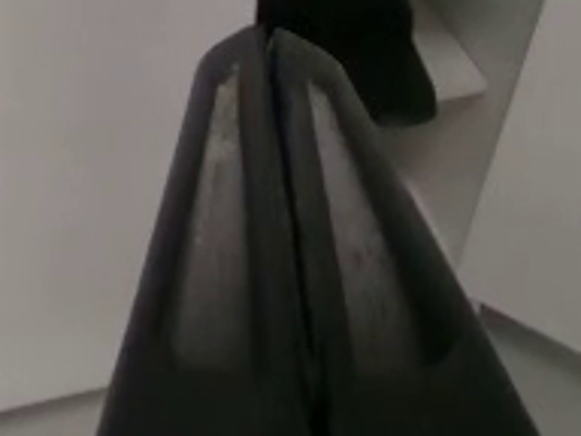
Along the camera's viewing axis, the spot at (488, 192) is 0.86 m out.
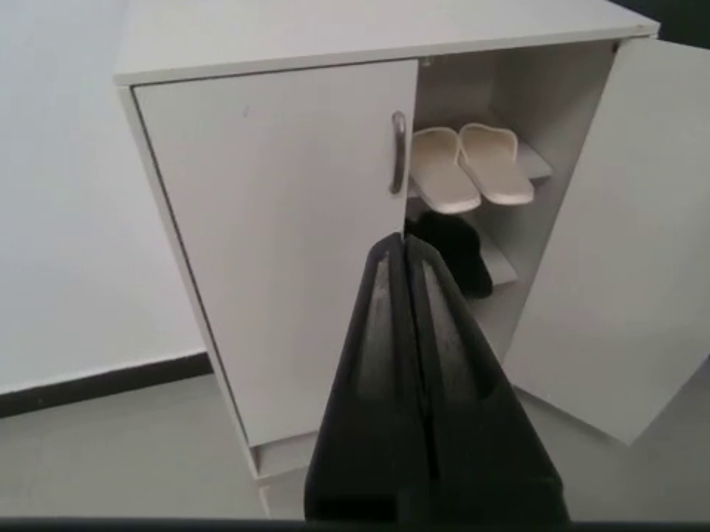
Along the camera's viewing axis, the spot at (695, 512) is 0.88 m out.
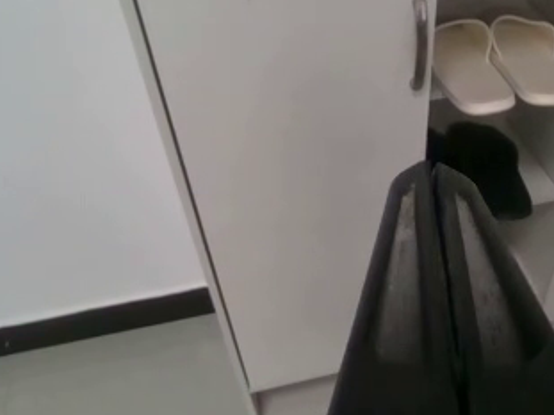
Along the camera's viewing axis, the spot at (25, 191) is 0.90 m out.
